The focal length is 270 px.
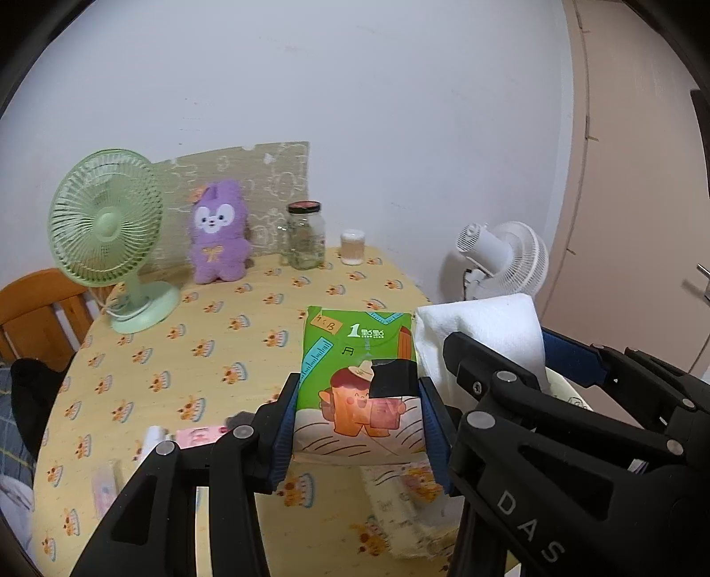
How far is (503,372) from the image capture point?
79 mm

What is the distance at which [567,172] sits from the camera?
0.77 m

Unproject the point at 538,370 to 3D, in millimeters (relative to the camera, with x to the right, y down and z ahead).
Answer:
(89, 30, 111)

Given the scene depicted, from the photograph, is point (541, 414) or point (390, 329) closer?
point (541, 414)

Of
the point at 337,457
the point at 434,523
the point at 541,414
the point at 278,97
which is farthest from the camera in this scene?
the point at 278,97

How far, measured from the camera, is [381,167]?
24.72 inches

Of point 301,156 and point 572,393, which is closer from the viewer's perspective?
point 572,393

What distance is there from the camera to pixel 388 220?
2.360ft

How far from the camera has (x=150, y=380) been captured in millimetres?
297

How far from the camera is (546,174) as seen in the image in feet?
2.63

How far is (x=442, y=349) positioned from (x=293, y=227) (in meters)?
0.48

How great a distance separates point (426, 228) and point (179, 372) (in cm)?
72.2

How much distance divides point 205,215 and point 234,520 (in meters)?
0.58

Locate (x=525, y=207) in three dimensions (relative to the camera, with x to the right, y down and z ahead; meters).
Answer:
(0.644, -0.397, 0.856)

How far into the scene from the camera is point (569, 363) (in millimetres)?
102

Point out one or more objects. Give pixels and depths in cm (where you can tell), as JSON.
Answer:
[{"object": "green tissue pack", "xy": [360, 377], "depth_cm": 10.5}, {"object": "wooden chair", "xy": [36, 306]}, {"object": "green fan", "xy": [107, 227]}, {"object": "white folded cloth", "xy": [484, 329], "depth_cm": 11.5}, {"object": "glass jar", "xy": [305, 235]}, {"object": "small cup", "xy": [353, 247], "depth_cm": 59.4}]

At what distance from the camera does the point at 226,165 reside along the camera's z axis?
19.67 inches

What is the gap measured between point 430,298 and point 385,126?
0.59 metres
